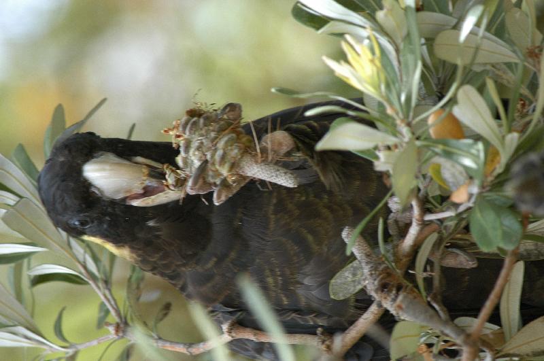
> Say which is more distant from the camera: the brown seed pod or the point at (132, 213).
the point at (132, 213)
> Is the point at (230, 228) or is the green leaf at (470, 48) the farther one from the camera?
the point at (230, 228)
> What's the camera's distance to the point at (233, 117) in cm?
62.3 cm
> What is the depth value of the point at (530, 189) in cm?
45.7 cm
